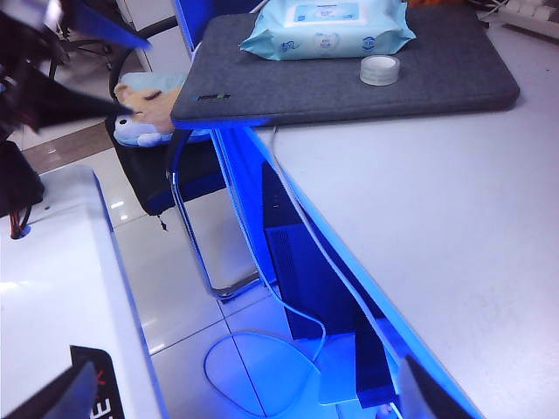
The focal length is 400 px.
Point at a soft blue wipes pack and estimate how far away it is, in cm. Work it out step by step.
Position in the image: (293, 30)
Endpoints: (253, 30), (410, 30)
Size in pixels = 410 - 253 = 157 px
Real size: about 21.5 cm
Distance from the camera = focal length * real size / size in pixels = 400 * 21.5 / 157 = 54.8 cm
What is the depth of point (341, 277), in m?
0.376
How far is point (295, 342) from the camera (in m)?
1.122
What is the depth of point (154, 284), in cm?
134.8
